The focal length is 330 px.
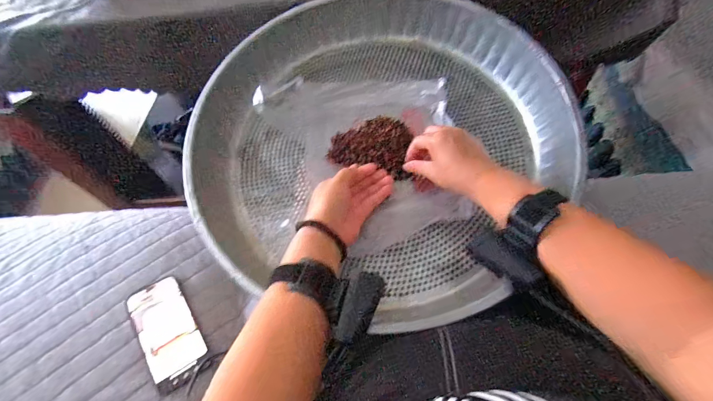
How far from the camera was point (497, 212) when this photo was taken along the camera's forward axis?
36.2cm

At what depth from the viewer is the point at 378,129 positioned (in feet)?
1.613

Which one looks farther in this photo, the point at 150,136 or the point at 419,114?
the point at 150,136

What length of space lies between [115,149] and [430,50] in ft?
3.149

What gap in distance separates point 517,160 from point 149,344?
590mm

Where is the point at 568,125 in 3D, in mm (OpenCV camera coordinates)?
(264, -93, 408)

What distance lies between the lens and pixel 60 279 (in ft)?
1.773

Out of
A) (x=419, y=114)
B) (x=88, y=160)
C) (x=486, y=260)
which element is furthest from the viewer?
(x=88, y=160)

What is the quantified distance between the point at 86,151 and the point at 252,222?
0.790 metres

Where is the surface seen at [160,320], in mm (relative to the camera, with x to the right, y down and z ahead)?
(-292, 179, 487)

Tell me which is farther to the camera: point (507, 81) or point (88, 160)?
point (88, 160)

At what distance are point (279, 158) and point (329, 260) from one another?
215mm

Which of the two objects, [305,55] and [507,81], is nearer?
[507,81]

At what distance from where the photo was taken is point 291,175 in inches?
19.17

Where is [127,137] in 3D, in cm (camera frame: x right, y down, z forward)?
(-97.0, -26.6, 138.5)

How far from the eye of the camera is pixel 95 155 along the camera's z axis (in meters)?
0.948

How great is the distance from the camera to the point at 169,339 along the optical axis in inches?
18.77

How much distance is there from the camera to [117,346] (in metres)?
0.475

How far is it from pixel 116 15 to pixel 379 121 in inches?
20.34

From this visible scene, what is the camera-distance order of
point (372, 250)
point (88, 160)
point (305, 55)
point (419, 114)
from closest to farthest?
point (372, 250), point (419, 114), point (305, 55), point (88, 160)

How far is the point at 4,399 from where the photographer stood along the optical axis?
0.443 meters

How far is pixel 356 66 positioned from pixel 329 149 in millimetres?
178

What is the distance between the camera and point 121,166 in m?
1.010
